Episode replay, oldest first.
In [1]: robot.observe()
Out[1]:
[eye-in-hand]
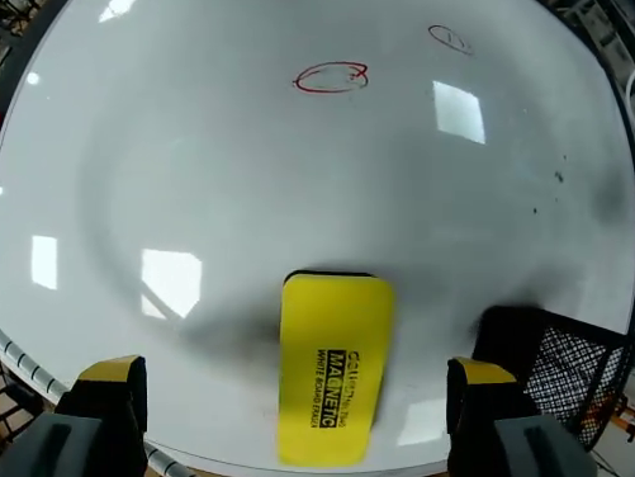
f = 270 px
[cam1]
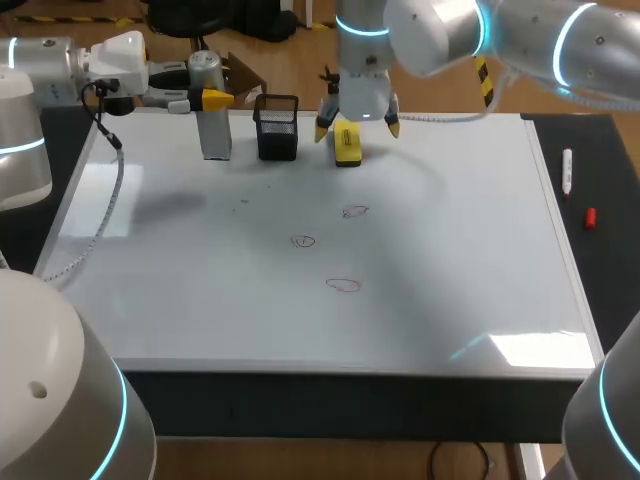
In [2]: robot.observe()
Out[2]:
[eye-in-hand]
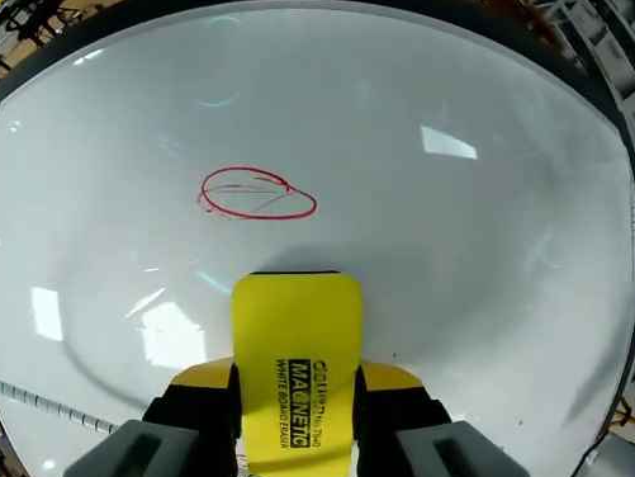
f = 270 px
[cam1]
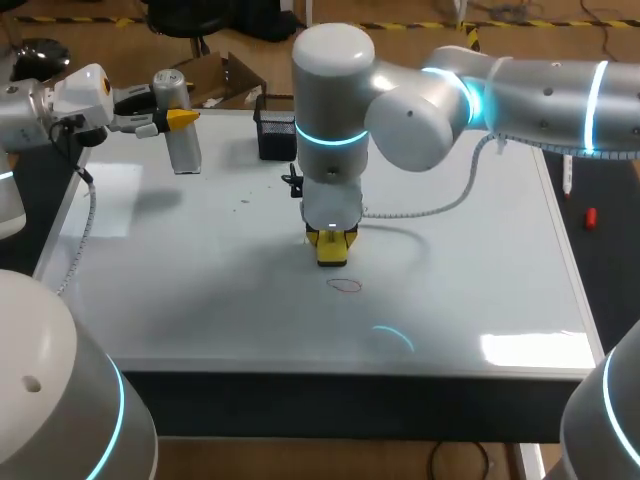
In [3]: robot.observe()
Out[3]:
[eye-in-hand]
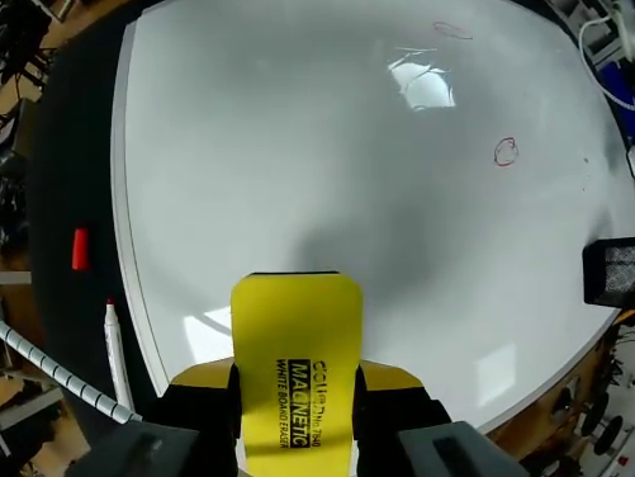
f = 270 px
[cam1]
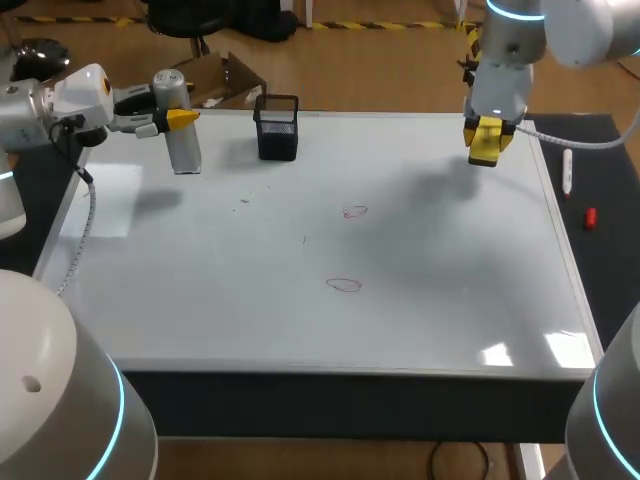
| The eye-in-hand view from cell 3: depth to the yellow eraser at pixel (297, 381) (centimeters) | 8.5 |
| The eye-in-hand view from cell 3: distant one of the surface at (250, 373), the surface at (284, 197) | surface at (284, 197) |
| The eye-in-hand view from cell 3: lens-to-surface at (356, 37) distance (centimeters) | 20.5 |
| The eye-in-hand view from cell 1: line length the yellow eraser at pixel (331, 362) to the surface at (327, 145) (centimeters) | 10.8 |
